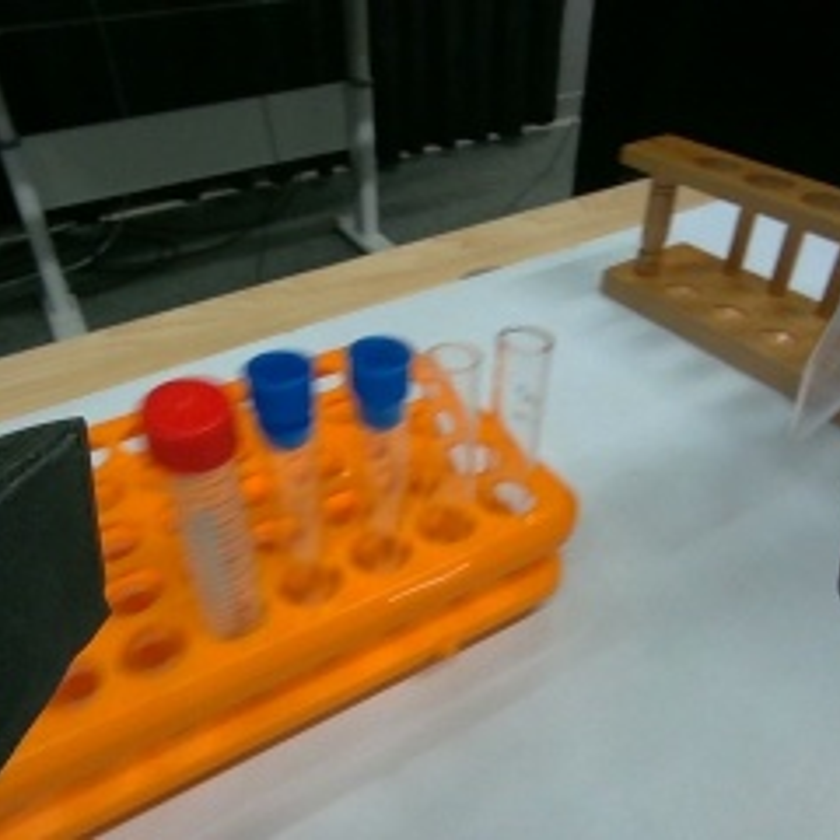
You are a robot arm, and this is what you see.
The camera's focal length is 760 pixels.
* **the red cap at (x=183, y=407) ↔ the wooden rack at (x=729, y=309) distance:** 13 inches
* **the red cap at (x=183, y=407) distance from viewpoint:** 6 inches
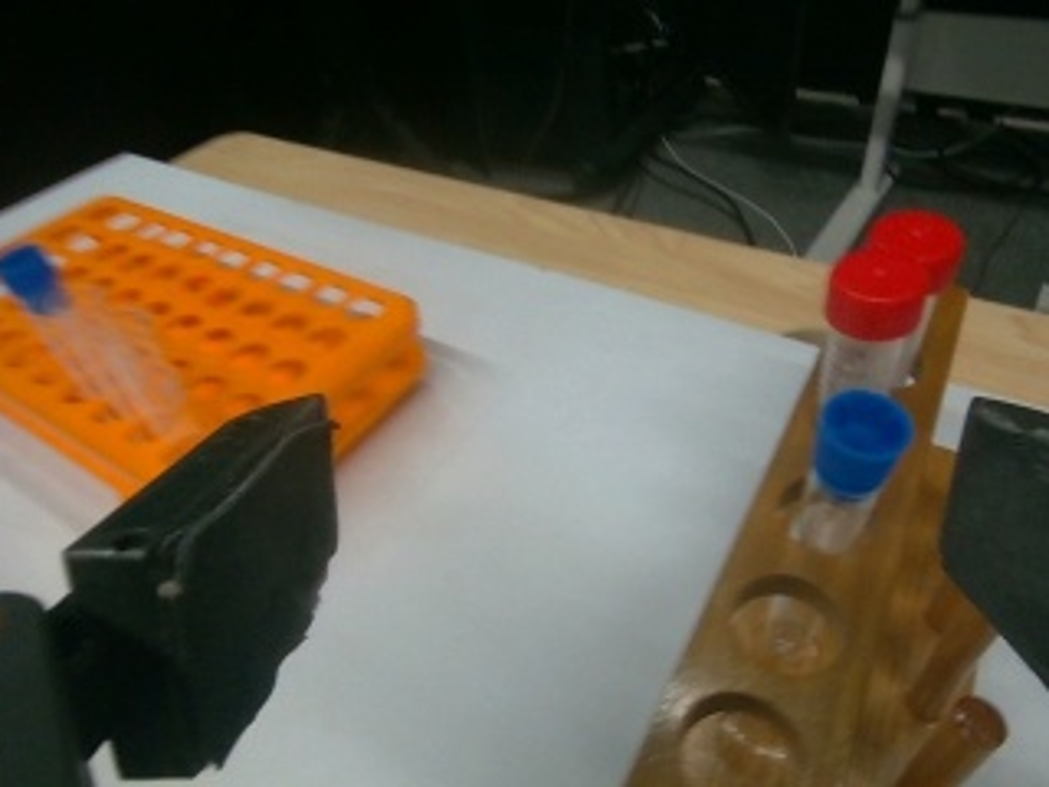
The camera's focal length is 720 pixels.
* **the blue cap at (x=863, y=418) distance from viewpoint:** 5 inches
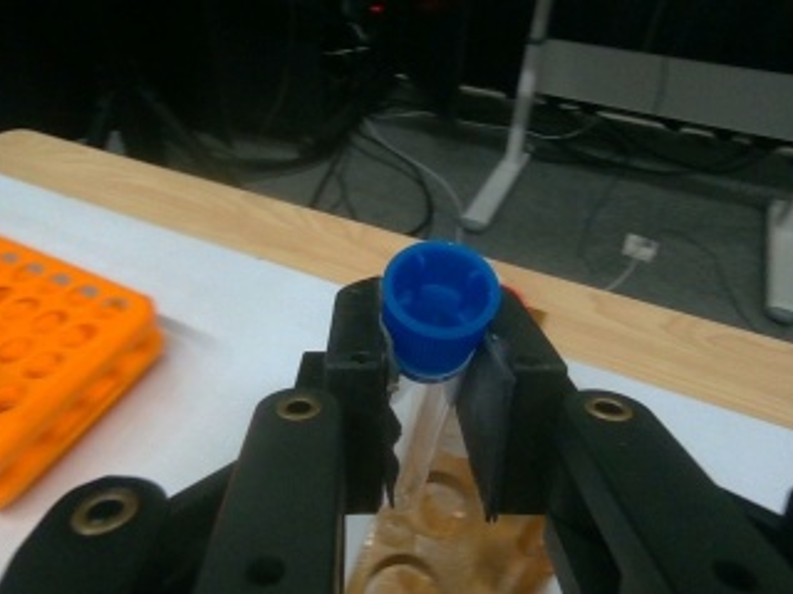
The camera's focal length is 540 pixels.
* **the blue cap distance from viewpoint:** 4 inches
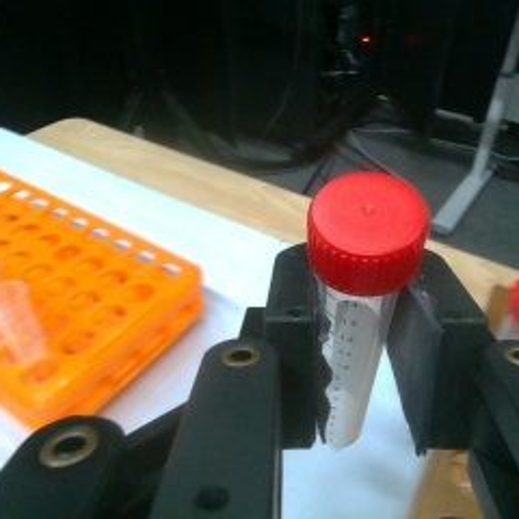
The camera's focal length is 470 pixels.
* **the red cap at (x=368, y=210) distance from viewpoint:** 3 inches
